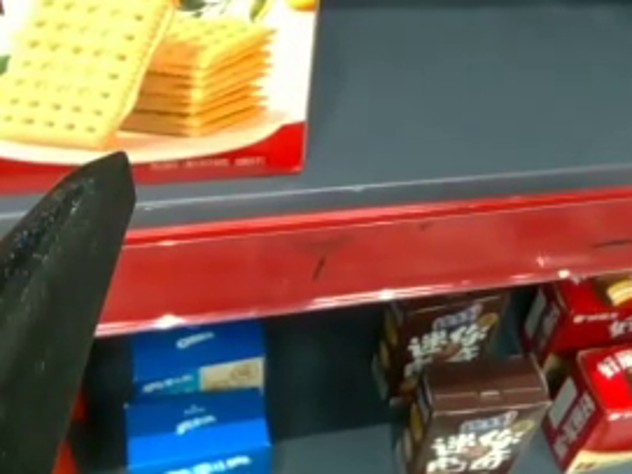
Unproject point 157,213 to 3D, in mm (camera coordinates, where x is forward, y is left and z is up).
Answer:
(312, 63, 9)

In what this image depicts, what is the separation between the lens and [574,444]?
2.179 ft

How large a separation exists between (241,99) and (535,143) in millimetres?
142

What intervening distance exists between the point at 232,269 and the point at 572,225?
0.16 meters

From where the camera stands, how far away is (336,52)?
37.9 cm

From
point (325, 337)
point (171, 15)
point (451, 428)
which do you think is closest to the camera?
point (171, 15)

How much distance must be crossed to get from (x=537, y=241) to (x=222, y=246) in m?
0.14

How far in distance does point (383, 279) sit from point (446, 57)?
12.5cm

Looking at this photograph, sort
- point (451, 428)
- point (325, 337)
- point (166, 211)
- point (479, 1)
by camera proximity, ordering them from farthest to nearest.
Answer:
point (325, 337) → point (451, 428) → point (479, 1) → point (166, 211)

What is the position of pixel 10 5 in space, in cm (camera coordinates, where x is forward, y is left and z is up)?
(25.5, 9.9, 7.5)

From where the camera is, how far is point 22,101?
28.5cm

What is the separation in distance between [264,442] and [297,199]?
0.951 ft

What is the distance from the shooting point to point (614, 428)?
635mm

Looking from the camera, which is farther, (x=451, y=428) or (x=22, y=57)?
(x=451, y=428)

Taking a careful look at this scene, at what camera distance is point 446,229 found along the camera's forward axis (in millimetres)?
335

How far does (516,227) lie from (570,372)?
0.37 meters

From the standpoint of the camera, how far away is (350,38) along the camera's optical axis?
0.39 m

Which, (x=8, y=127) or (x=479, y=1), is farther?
(x=479, y=1)

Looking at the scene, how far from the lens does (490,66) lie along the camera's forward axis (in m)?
0.38

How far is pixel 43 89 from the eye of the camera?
28.3 cm

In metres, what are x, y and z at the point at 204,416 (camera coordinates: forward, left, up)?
(0.568, 0.081, -0.132)

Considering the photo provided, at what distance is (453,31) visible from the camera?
39.9 cm

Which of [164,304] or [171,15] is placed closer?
[171,15]
